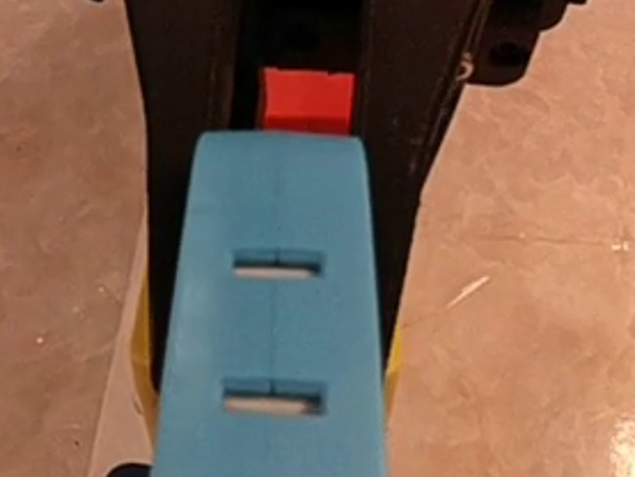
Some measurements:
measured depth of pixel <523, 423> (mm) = 258
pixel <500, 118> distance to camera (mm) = 368
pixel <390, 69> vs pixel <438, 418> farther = pixel <438, 418>
